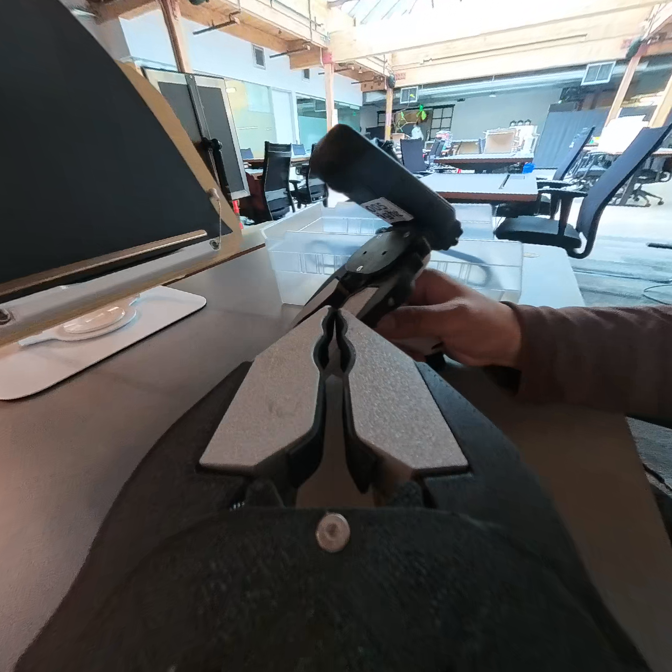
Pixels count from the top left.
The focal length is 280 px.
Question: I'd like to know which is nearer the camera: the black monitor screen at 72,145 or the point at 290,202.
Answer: the black monitor screen at 72,145

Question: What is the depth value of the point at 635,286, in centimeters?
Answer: 214.2 cm

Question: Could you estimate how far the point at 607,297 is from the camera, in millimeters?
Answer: 1995 mm

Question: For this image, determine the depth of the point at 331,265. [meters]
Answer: 0.335 m

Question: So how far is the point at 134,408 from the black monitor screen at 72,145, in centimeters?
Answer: 24.3 cm

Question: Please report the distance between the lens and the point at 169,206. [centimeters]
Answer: 30.6 cm

